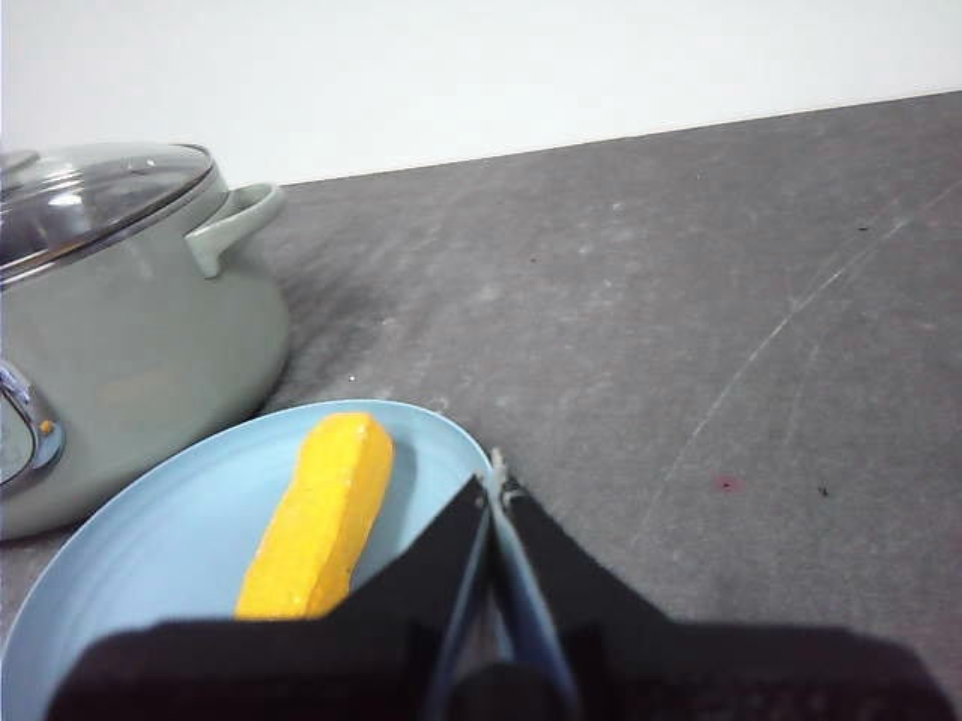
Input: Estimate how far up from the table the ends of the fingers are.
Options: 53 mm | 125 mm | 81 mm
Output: 125 mm
